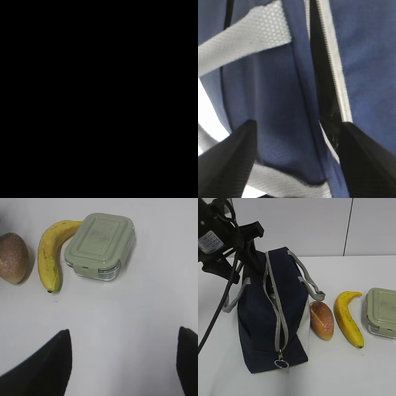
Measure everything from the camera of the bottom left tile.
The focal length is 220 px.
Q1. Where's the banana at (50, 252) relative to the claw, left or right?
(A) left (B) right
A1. A

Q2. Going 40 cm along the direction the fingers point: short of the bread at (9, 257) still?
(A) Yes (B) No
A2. B

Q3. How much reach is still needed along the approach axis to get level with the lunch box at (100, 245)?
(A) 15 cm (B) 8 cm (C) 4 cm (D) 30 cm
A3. D

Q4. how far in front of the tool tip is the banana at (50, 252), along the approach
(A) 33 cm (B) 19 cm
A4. A

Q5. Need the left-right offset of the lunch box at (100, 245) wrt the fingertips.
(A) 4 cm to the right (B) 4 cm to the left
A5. B

